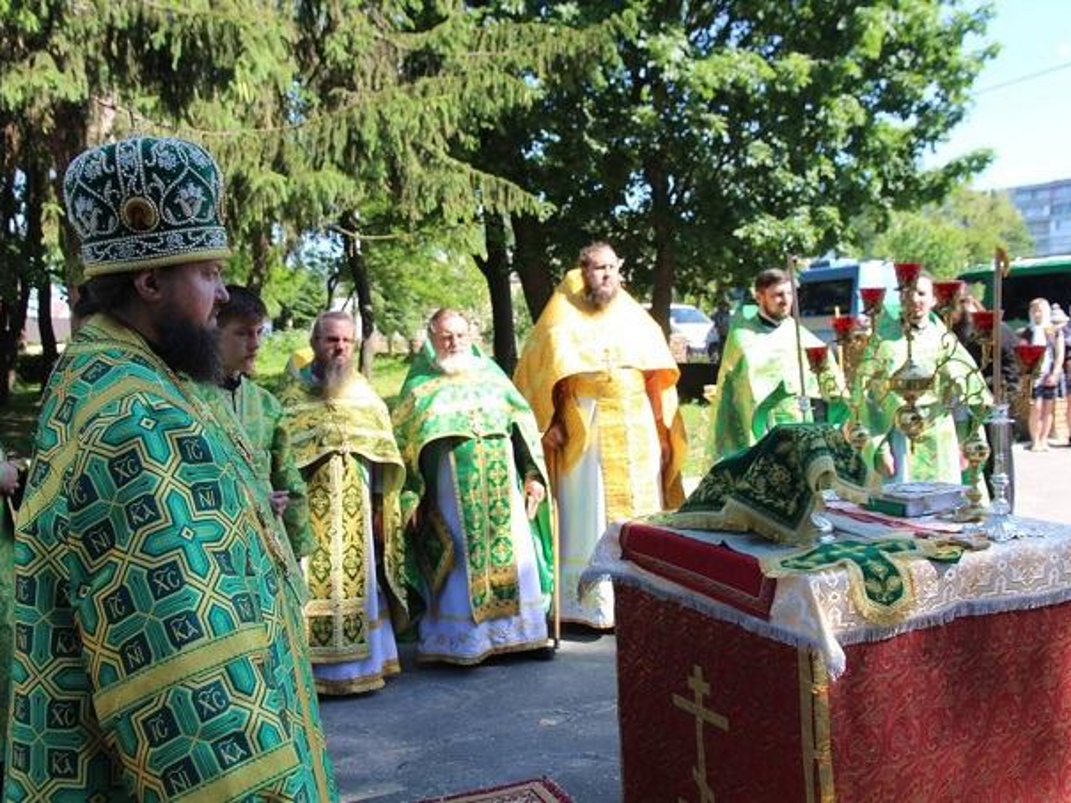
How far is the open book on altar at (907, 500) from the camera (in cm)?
338.5
